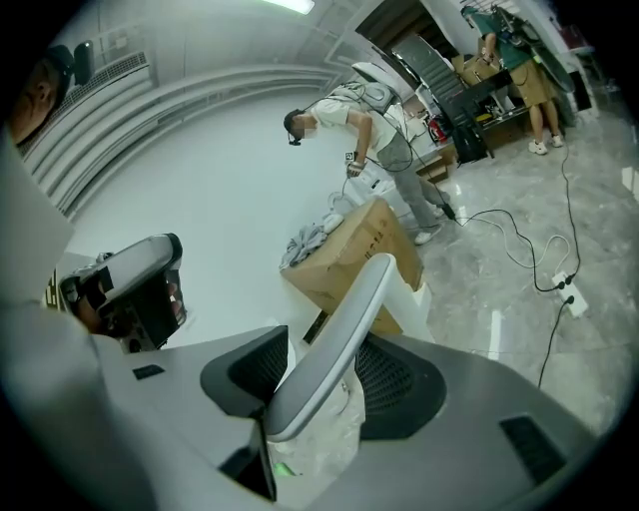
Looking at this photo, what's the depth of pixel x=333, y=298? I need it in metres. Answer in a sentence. Its depth is about 0.9 metres.
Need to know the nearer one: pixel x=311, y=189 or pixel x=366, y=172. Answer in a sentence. The closer one is pixel x=311, y=189.
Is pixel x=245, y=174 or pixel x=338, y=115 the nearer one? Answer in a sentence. I'd say pixel x=338, y=115.
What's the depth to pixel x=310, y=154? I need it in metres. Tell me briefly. 1.6 metres or so.
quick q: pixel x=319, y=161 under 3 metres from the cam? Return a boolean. True
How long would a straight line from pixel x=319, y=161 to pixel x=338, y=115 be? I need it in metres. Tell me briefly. Best guess: 1.0 metres.
